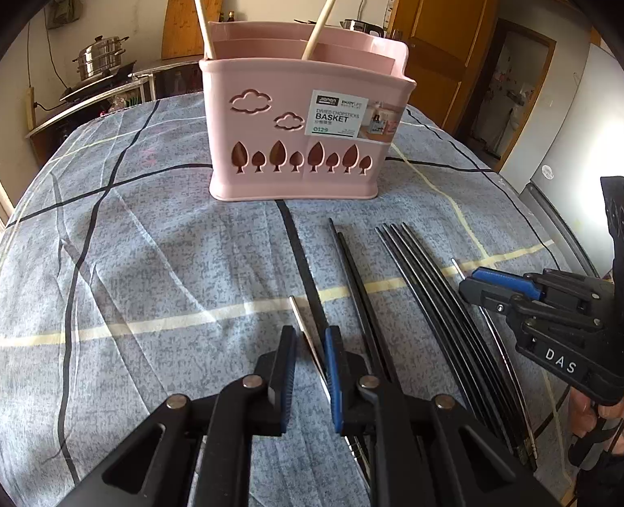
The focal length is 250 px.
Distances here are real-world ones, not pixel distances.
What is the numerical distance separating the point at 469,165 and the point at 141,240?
42.4 cm

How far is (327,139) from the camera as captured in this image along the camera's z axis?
16.4cm

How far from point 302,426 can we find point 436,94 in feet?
5.866

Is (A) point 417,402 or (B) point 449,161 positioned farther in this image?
(B) point 449,161

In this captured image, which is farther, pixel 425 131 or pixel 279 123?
pixel 425 131

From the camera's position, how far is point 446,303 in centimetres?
14.8

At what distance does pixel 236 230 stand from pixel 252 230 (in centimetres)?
1.0

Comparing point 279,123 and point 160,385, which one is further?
point 279,123

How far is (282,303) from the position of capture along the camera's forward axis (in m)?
0.134

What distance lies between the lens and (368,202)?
202mm

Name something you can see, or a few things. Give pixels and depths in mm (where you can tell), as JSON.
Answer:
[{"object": "pink divided basket", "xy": [292, 133], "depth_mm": 156}, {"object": "silver chopstick", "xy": [308, 336], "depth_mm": 124}, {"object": "steel pot", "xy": [102, 58]}]

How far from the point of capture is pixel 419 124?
39.8cm

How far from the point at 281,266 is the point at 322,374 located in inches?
2.69

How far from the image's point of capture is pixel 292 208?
0.601ft

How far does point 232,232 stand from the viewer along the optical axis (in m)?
0.159

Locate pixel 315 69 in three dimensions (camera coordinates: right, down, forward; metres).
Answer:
(0.003, -0.110, 0.119)

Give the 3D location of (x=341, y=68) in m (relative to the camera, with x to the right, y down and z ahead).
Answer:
(0.018, -0.113, 0.120)

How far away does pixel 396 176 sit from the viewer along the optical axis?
243 mm
